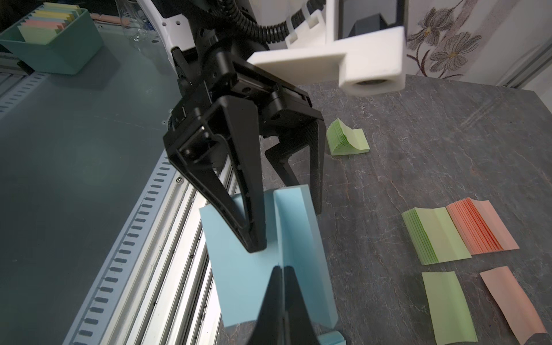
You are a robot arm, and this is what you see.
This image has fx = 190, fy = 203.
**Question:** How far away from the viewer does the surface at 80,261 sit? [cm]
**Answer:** The depth is 27.8 cm.

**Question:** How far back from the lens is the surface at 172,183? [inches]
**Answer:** Estimated at 13.4 in.

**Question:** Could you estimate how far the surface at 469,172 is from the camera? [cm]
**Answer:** Its depth is about 39.0 cm.

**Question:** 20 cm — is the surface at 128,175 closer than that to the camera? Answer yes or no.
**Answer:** no

